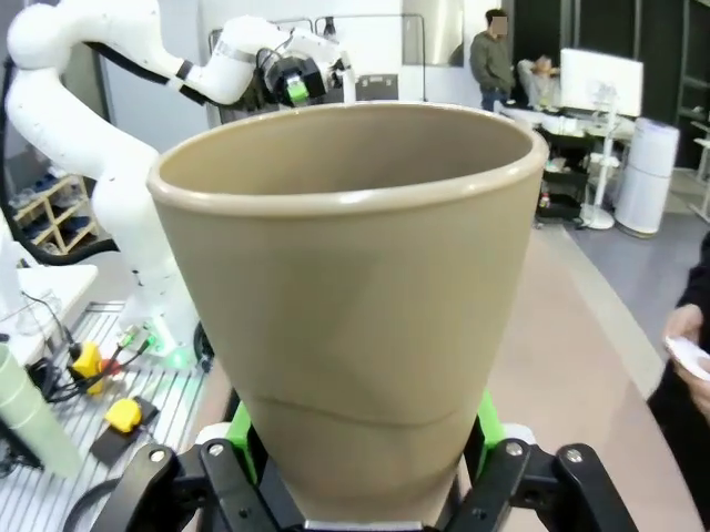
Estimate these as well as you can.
Prompt: How far is pixel (222, 375) from where the picture was taken? (in centimeters) A rough figure will do.
Response: 51

Prompt: The held cup near (355, 299) — depth? (in centimeters) A rough figure will do.
Response: 6

Prompt: is pixel (616, 64) further away than 100 centimetres from cam
Response: Yes.

Prompt: Which of pixel (260, 411) or pixel (357, 140) is the shorter distance from the camera?
Response: pixel (260, 411)

Prompt: The held cup near (355, 299) and pixel (260, 411): distance? (in centimeters) A rough figure will do.
Response: 4

Prompt: What distance is pixel (351, 89) from the camera at? (in centimeters) A rough figure will do.
Response: 359

